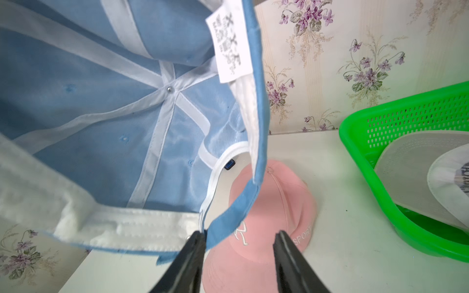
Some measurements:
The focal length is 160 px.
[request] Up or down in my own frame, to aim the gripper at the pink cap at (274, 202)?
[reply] Move down.
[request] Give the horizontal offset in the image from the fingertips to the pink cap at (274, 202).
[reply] About 64 millimeters to the right.
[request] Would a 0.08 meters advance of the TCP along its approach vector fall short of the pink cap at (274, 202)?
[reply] yes
